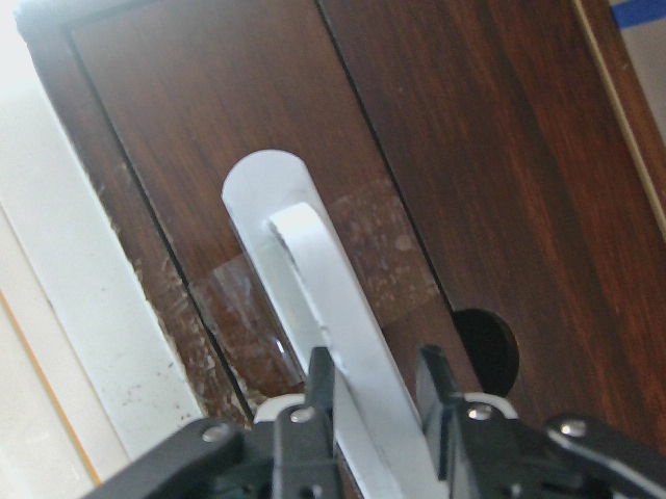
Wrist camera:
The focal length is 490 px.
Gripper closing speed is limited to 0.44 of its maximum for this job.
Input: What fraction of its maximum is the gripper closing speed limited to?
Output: The gripper closing speed is limited to 0.44 of its maximum.
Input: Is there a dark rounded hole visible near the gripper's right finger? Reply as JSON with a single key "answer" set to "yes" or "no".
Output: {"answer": "yes"}
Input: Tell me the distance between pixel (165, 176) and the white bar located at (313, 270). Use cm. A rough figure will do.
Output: 6 centimetres
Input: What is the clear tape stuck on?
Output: The clear tape is stuck on a dark brown wood-look panel.
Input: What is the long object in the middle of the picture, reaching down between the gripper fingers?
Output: It is a white handle-like bar with a rounded end on its base.
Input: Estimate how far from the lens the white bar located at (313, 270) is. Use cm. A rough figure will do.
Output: 13 centimetres
